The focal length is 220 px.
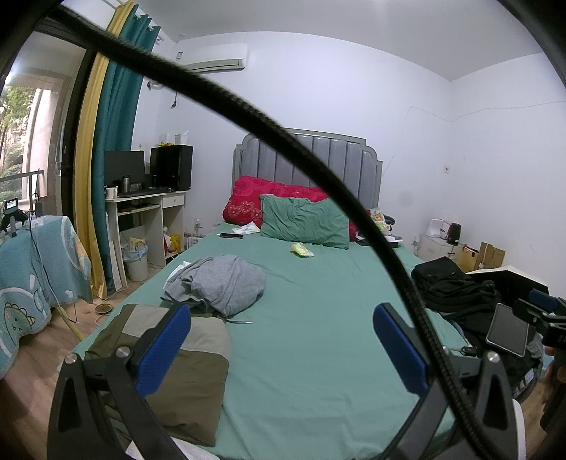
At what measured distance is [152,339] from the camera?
73 millimetres

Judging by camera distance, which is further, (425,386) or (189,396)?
(189,396)

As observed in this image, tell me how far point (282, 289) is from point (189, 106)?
85.29 inches

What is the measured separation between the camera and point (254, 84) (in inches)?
73.52

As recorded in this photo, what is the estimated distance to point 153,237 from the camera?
5.853 feet

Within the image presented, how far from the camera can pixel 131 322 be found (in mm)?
401

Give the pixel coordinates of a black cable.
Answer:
(247,117)

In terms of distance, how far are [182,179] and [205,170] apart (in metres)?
0.290

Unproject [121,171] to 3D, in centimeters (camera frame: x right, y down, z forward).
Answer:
(-135.5, -58.2, 141.7)

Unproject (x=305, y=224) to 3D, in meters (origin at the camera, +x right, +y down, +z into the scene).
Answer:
(0.171, -0.107, 1.474)

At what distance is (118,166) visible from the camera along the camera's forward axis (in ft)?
4.506

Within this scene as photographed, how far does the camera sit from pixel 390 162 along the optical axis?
6.634 feet

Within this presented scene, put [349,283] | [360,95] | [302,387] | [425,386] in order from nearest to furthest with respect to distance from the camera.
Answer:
[425,386], [302,387], [349,283], [360,95]

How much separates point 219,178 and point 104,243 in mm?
1278

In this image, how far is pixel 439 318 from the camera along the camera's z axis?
2.046 feet

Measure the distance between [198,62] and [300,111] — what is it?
1.311 metres

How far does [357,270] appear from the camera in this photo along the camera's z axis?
1076 millimetres

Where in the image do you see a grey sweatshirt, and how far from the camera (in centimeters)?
(226, 283), 63.7 centimeters

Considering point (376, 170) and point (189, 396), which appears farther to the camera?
point (376, 170)
